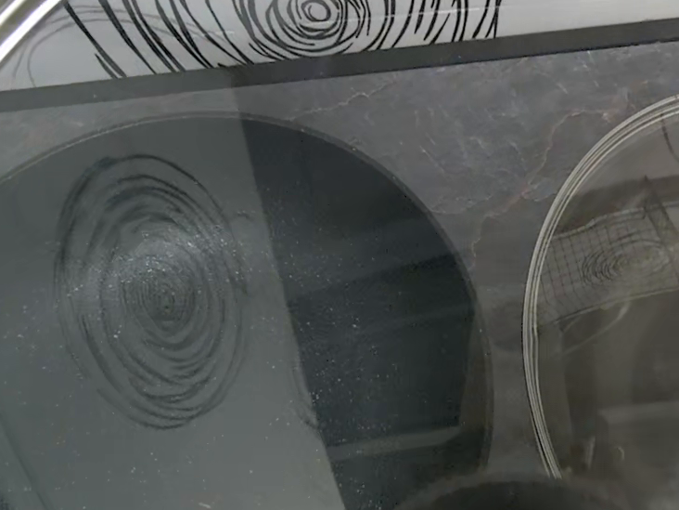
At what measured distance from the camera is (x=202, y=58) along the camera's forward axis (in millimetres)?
547

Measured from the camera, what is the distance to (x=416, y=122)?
480mm

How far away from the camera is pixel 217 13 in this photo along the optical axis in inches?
20.30

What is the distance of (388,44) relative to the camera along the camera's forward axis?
1.764 feet

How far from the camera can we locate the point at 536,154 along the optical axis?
45.4 cm

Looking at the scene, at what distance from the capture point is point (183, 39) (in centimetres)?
53.3

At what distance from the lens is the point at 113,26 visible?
0.523 m

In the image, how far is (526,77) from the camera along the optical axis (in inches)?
18.96
